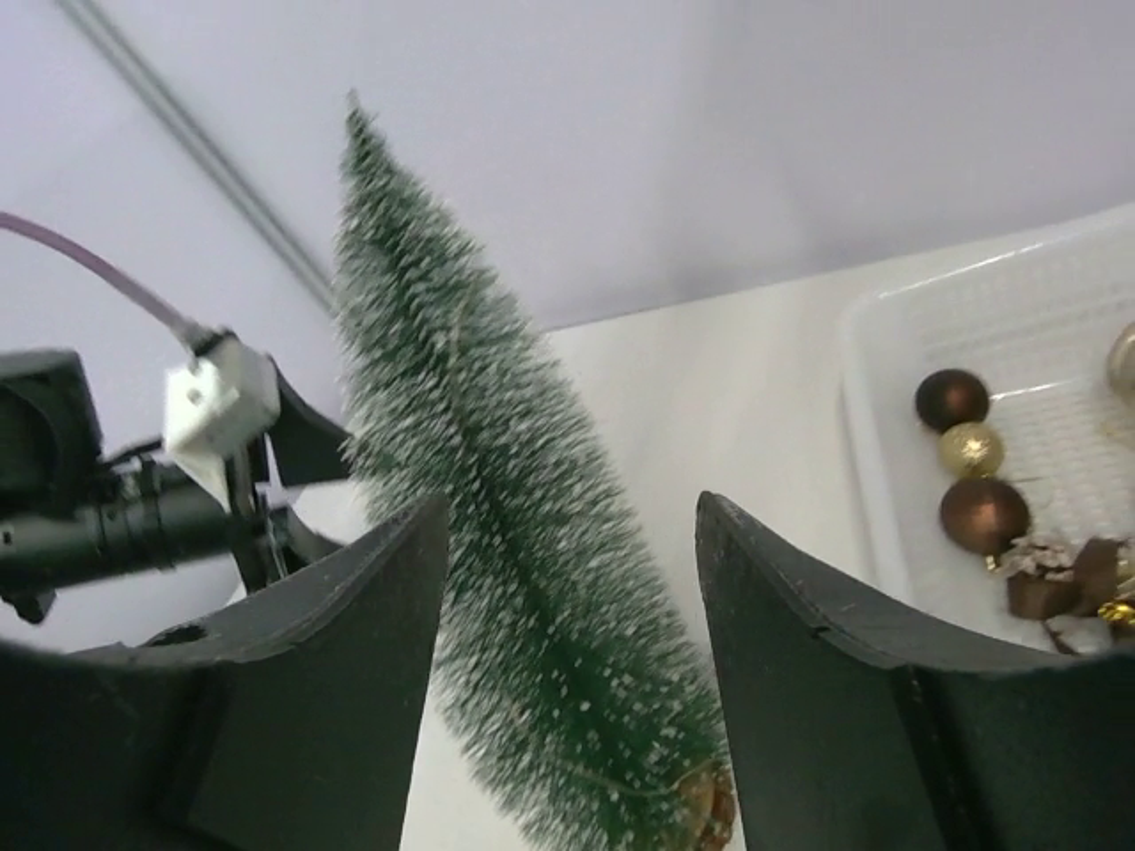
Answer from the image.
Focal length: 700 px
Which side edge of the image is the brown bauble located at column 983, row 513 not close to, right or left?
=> left
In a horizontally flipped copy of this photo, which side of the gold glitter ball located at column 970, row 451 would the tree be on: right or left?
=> right
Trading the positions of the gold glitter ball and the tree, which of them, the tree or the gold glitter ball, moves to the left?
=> the gold glitter ball
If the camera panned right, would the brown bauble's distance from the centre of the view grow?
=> no
